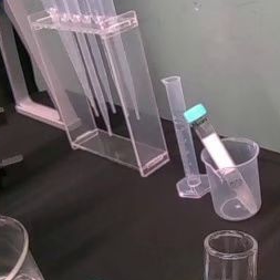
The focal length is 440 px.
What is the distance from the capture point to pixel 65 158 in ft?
2.042

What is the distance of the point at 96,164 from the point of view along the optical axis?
58.6 centimetres

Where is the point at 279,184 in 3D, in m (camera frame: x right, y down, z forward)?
(0.150, 0.048, 0.453)

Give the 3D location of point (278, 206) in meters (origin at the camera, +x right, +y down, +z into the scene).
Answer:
(0.139, 0.067, 0.424)

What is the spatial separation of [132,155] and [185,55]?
1.494ft

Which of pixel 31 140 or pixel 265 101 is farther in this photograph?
pixel 265 101

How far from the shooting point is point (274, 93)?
810 millimetres

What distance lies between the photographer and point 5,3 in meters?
0.652

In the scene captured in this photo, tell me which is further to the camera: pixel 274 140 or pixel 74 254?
pixel 274 140

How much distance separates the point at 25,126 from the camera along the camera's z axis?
29.66 inches

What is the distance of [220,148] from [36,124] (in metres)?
0.419

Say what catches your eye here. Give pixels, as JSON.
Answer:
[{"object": "uncapped test tube", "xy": [229, 263]}]

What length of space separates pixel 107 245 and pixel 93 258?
20mm

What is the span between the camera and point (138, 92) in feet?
1.654

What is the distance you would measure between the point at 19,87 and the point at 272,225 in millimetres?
540

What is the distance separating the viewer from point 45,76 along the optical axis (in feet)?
2.219

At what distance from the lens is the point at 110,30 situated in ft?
1.504

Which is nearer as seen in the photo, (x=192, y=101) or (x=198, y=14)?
(x=198, y=14)
